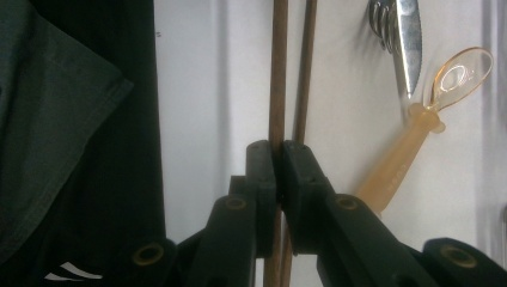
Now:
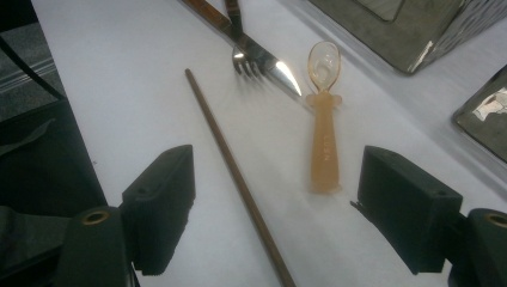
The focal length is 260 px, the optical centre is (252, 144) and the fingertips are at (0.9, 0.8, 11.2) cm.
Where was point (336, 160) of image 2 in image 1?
[394, 193]
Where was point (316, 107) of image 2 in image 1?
[414, 122]
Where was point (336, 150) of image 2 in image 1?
[401, 182]
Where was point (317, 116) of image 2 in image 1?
[408, 134]
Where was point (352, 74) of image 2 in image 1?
[471, 102]
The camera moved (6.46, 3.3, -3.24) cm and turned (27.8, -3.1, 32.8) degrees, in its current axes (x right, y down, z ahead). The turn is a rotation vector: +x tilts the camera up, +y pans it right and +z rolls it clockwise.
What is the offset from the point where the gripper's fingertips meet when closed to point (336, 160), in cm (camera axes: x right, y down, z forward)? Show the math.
Match in image 1: (394, 193)
Lens distortion: small
With the camera's turn undone = (394, 193) rotated by (-27.8, 3.1, -32.8) degrees = (479, 228)
Parallax in x = 479 - 336 = 143 px
Pixels from centre = 479 - 252 = 227 px
Depth = (focal length · move right - pixels from centre · move ahead) / parallax = (260 · 6.46 - 227 · (-3.24)) / 143 = (1679.6 - (-735.48)) / 143 = 2415.08 / 143 = 16.9 cm
Right of the camera = (x - centre x) · depth / focal length = (336 - 252) · 16.9 / 260 = 5.5 cm
Down from the camera = (y - centre y) · depth / focal length = (160 - 144) · 16.9 / 260 = 1.0 cm
From the fingertips = (right, down, depth) - fingertips = (5.5, 1.0, 16.9) - (0.9, 0.8, 11.2) = (4.6, 0.2, 5.7) cm
If I closed now, would that point be between the fingertips? no
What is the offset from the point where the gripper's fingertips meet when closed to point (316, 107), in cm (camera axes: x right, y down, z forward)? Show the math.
Match in image 1: (414, 122)
Lens distortion: small
With the camera's turn undone = (414, 122) rotated by (-27.8, 3.1, -32.8) degrees = (429, 153)
Parallax in x = 429 - 316 = 113 px
Pixels from centre = 429 - 252 = 177 px
Depth = (focal length · move right - pixels from centre · move ahead) / parallax = (260 · 6.46 - 177 · (-3.24)) / 113 = (1679.6 - (-573.48)) / 113 = 2253.08 / 113 = 19.9 cm
Right of the camera = (x - centre x) · depth / focal length = (316 - 252) · 19.9 / 260 = 4.9 cm
Down from the camera = (y - centre y) · depth / focal length = (107 - 144) · 19.9 / 260 = -2.8 cm
From the fingertips = (right, down, depth) - fingertips = (4.9, -2.8, 19.9) - (0.9, 0.8, 11.2) = (4.0, -3.6, 8.7) cm
If I closed now, would that point be between the fingertips? no
